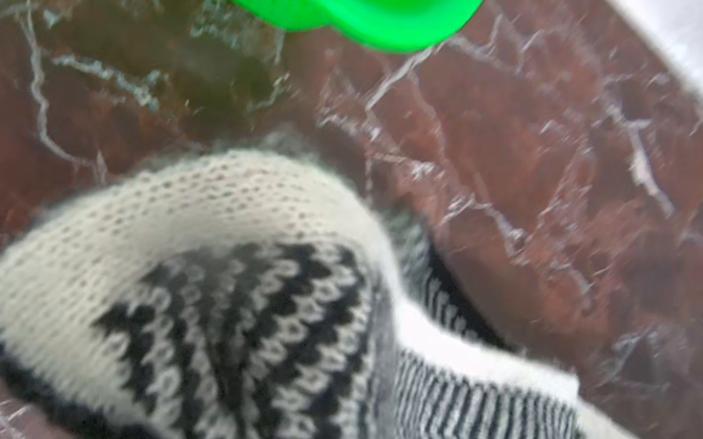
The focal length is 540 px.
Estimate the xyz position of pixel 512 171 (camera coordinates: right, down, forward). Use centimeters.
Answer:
(10.8, -3.5, 41.8)

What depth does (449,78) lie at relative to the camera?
0.384 meters

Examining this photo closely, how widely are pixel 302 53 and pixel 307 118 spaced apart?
36 mm

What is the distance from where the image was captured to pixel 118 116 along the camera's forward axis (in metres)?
0.249

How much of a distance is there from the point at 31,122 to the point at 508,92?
0.325 metres

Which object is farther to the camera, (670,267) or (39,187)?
(670,267)

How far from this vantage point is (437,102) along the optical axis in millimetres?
377

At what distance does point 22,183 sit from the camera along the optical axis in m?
0.222

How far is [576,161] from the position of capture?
0.461 meters

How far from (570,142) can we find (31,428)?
409 mm

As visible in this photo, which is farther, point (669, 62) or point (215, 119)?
point (669, 62)

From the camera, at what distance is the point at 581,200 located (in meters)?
0.462

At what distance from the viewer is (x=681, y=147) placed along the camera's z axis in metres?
0.547

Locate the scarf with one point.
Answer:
[217,329]

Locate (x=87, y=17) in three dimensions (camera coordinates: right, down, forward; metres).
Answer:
(-0.131, -0.094, 0.239)

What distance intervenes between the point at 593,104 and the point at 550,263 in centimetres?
13.0

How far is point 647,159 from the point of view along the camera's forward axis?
1.691 feet

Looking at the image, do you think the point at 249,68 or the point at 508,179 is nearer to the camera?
the point at 249,68
